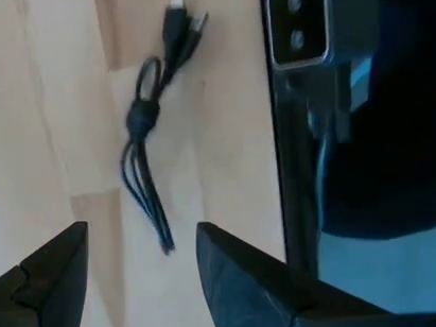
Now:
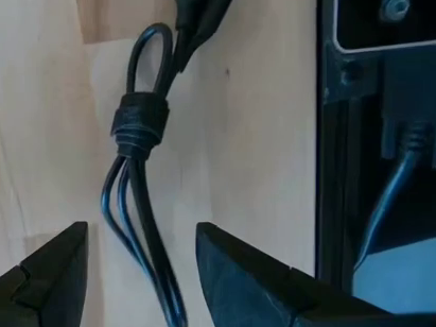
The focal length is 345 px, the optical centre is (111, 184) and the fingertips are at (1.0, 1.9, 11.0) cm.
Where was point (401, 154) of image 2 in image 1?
[322, 135]
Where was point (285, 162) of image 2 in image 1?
[252, 147]
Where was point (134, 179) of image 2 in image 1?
[138, 154]
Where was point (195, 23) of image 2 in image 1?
[176, 55]
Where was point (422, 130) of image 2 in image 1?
[329, 118]
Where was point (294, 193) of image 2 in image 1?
[260, 170]
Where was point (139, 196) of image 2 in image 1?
[142, 166]
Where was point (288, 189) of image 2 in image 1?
[255, 167]
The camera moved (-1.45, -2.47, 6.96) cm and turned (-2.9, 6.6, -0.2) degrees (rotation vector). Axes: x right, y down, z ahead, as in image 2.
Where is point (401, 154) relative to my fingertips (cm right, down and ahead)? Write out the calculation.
Match in image 1: (322, 135)
Lens distortion: small
Corrected for the turn = (322, 135) rotated by (2.9, -6.6, 0.2) degrees = (272, 121)
Parallax in x = 272 - 401 = -129 px
Pixels from centre = 272 - 111 = 161 px
Depth = (focal length · move right - pixels from centre · move ahead) / parallax = (345 · (-1.45) - 161 · 6.96) / (-129) = (-500.25 - 1120.56) / (-129) = -1620.81 / (-129) = 12.6 cm
Right of the camera ≈ 10.8 cm
Down from the camera ≈ -1.1 cm
From the fingertips = (right, down, depth) - fingertips = (10.8, -1.1, 12.6) - (1.0, 1.9, 11.0) = (9.8, -3.0, 1.6) cm
Between the fingers? no
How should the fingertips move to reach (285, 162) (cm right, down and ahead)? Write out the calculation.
Match in image 1: (252, 147)
Lens distortion: small
Corrected for the turn = (252, 147) rotated by (2.9, -6.6, 0.2) degrees = (208, 131)
Parallax in x = 208 - 285 = -77 px
Pixels from centre = 208 - 111 = 97 px
Depth = (focal length · move right - pixels from centre · move ahead) / parallax = (345 · (-1.45) - 97 · 6.96) / (-77) = (-500.25 - 675.12) / (-77) = -1175.37 / (-77) = 15.3 cm
Right of the camera = (x - centre x) · depth / focal length = (285 - 111) · 15.3 / 345 = 7.7 cm
Down from the camera = (y - centre y) · depth / focal length = (162 - 184) · 15.3 / 345 = -1.0 cm
From the fingertips = (right, down, depth) - fingertips = (7.7, -1.0, 15.3) - (1.0, 1.9, 11.0) = (6.7, -2.9, 4.3) cm
Between the fingers? no
